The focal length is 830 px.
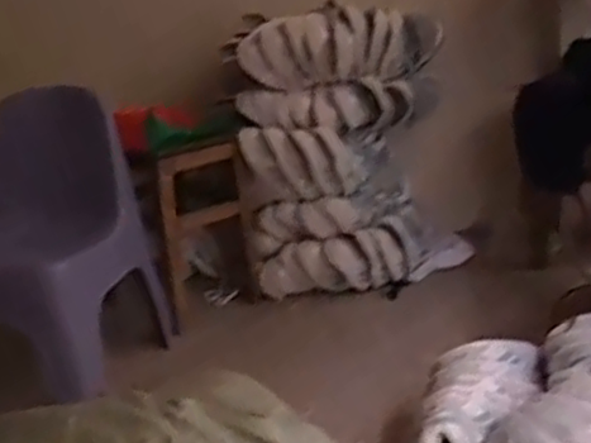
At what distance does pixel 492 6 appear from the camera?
204.8 centimetres

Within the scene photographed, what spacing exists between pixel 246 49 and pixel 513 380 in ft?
2.88

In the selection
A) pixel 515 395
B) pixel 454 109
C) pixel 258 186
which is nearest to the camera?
pixel 515 395

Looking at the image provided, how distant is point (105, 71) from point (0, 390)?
1.16 meters

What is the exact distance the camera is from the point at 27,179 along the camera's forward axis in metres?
1.64

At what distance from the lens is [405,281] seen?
1.92m

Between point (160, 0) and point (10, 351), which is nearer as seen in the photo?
point (10, 351)

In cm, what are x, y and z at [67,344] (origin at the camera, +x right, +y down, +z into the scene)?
(-41.1, 22.3, 149.4)

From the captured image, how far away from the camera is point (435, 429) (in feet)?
3.90

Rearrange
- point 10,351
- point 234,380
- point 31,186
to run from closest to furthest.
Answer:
point 234,380
point 10,351
point 31,186

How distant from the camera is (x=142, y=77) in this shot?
240.0 centimetres

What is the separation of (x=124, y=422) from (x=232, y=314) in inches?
40.56

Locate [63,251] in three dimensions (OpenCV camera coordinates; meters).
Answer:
(-0.469, 0.060, 1.680)

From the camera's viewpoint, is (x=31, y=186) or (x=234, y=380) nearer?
(x=234, y=380)

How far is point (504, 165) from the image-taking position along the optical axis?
2.17 meters

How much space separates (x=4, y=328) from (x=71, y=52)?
3.724 feet

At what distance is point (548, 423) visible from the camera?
1127 mm

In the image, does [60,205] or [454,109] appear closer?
[60,205]

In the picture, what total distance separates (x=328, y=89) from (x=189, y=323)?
1.961 feet

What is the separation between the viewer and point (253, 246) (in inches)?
75.44

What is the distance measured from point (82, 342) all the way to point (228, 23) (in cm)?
110.7

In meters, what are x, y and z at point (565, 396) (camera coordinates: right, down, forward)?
(0.377, 0.245, 1.143)

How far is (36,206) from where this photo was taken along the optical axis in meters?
1.66
